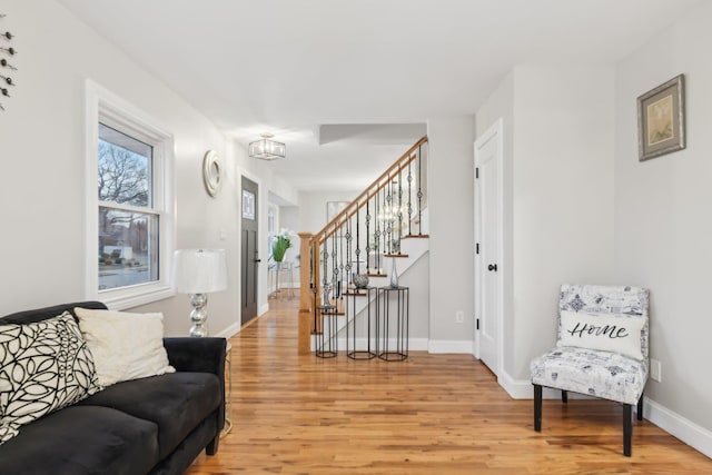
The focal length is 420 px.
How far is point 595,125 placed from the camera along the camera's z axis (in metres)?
3.09

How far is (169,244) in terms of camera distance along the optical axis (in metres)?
3.53

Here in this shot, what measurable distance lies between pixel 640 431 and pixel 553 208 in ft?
5.04

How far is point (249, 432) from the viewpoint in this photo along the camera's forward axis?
8.37 feet

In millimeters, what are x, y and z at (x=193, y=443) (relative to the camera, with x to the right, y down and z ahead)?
(-785, 992, 2000)

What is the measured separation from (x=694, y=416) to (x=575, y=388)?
63 centimetres

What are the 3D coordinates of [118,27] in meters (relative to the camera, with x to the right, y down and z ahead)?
(-1.46, -1.29, 2.55)

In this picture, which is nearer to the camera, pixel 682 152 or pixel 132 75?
pixel 682 152

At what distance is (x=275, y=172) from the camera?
771cm

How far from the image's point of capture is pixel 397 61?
9.85ft

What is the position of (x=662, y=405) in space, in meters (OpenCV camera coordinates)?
(1.92, 1.05, 2.61)

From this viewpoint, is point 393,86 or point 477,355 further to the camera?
point 477,355

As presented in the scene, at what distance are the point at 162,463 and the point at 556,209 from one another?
2.92 meters

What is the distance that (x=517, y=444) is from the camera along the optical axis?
2.39 m

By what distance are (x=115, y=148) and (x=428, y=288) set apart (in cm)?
316

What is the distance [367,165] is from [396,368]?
4291mm

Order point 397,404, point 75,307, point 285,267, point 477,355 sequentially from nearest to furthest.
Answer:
point 75,307
point 397,404
point 477,355
point 285,267

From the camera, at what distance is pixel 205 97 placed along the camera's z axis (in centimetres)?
374

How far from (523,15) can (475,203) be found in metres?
2.05

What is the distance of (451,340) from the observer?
14.3 ft

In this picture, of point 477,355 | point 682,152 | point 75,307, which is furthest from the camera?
point 477,355

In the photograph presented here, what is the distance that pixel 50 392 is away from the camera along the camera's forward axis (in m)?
1.62

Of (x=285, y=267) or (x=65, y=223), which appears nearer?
(x=65, y=223)
